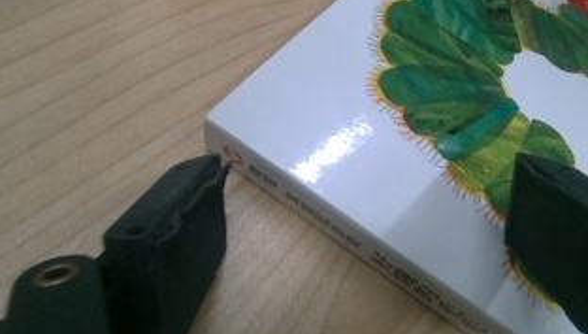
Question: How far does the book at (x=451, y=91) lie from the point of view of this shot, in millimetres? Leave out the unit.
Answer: 121

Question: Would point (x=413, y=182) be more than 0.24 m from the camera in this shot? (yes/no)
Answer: no

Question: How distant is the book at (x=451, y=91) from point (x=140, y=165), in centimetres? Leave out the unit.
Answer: 9.2

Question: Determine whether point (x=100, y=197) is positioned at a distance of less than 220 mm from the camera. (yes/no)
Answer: yes

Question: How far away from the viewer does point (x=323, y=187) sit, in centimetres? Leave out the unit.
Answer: 10.2

